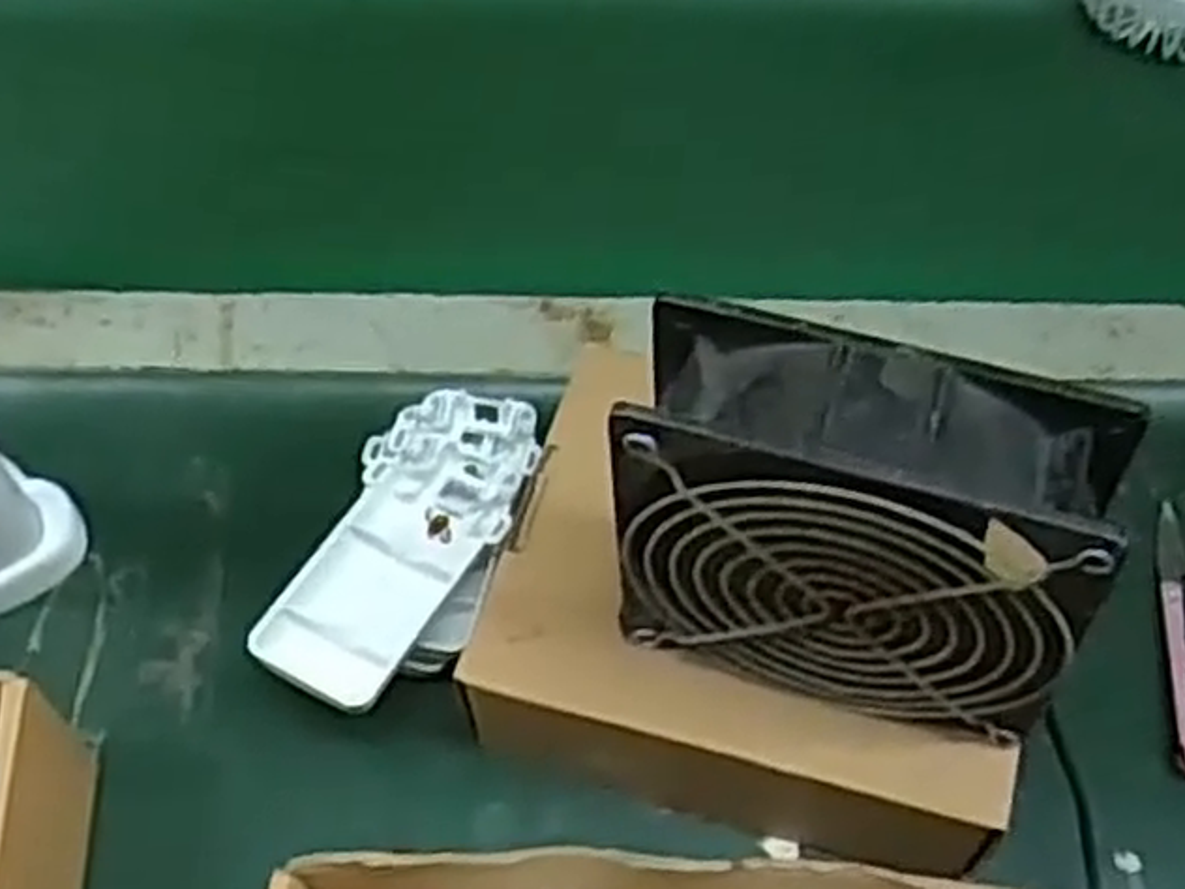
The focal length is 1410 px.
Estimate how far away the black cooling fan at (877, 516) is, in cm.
36.6
